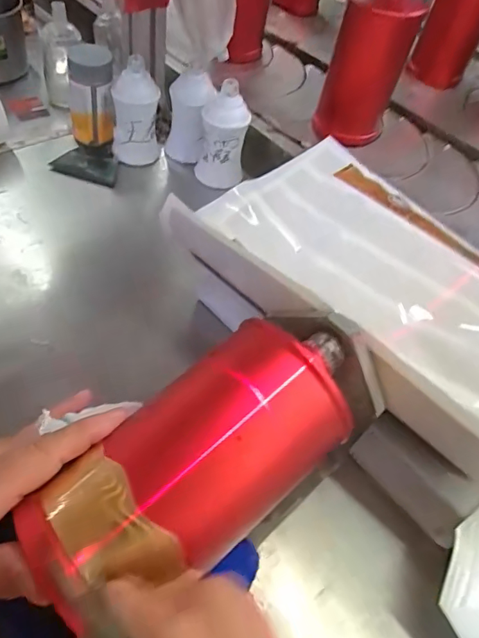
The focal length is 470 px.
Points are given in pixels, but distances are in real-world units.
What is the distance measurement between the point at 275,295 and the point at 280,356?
0.277ft

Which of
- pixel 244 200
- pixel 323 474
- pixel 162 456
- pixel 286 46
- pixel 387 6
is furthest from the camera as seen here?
pixel 286 46

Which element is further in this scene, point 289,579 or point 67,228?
point 67,228

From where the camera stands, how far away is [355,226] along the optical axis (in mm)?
470

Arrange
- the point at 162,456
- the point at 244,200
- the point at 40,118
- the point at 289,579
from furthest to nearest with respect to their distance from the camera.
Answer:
1. the point at 40,118
2. the point at 244,200
3. the point at 289,579
4. the point at 162,456

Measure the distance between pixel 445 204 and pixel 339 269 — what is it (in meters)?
0.230

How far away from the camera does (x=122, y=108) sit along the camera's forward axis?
532 millimetres

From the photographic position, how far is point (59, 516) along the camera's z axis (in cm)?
21.4

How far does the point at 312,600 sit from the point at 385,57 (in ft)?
1.781

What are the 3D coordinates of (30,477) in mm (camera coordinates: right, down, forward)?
(-102, 77, 225)

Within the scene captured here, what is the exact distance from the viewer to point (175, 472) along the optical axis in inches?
8.77

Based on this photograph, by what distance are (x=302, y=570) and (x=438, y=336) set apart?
0.699 ft

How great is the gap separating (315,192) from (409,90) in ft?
1.297

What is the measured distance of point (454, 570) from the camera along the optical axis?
11.88 inches

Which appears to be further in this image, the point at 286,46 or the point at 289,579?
the point at 286,46

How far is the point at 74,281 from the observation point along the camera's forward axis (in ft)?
1.943

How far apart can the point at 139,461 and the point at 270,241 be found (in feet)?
0.851

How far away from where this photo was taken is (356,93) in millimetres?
569

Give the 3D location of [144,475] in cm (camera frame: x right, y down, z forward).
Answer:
(-4.6, 7.4, 22.5)

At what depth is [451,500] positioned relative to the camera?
0.323m

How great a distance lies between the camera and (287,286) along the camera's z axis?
0.324 metres

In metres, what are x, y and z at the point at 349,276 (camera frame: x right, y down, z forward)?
(0.100, -0.041, 0.438)

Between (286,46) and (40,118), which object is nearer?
(40,118)
